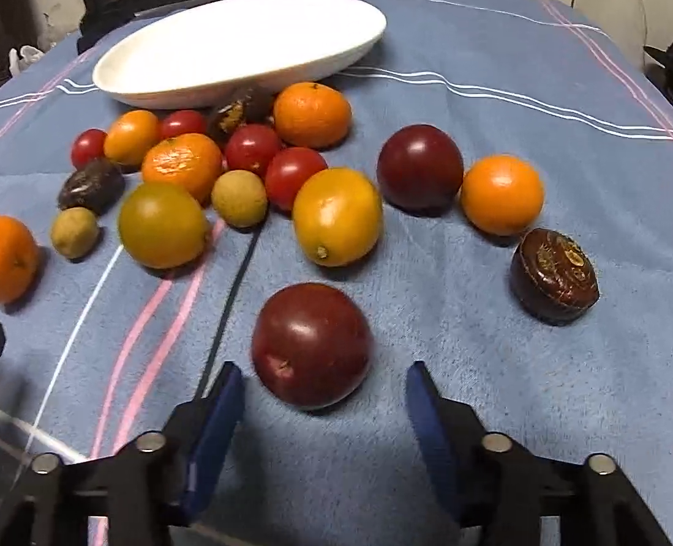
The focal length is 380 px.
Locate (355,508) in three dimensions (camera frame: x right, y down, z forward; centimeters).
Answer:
(0.7, 7.5, 10.3)

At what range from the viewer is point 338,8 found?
31.1 centimetres

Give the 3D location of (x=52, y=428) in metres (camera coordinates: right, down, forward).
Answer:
(-0.115, 0.063, 0.111)

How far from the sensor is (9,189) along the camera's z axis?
206 millimetres

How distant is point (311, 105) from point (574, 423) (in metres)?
0.193

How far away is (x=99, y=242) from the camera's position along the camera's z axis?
0.559 ft

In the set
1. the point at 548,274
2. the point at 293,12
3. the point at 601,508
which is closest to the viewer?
the point at 601,508

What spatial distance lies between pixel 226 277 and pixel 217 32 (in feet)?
1.049

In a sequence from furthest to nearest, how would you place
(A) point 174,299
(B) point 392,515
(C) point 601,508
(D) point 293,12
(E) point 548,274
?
(D) point 293,12 > (A) point 174,299 > (E) point 548,274 > (B) point 392,515 > (C) point 601,508

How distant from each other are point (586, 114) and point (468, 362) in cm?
25.1

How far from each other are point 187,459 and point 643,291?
203mm

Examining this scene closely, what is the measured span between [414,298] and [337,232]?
41 millimetres

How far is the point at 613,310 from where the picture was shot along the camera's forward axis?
139 mm

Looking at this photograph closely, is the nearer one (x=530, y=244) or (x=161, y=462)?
(x=161, y=462)

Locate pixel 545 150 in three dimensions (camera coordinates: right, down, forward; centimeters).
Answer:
(13.6, -8.0, 20.9)

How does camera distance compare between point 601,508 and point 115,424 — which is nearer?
point 601,508

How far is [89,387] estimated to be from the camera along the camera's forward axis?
4.86 inches

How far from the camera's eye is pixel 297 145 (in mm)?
198

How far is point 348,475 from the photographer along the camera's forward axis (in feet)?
0.360

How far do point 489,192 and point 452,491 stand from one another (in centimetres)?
12.2

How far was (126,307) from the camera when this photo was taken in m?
0.147

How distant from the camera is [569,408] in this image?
0.118 meters
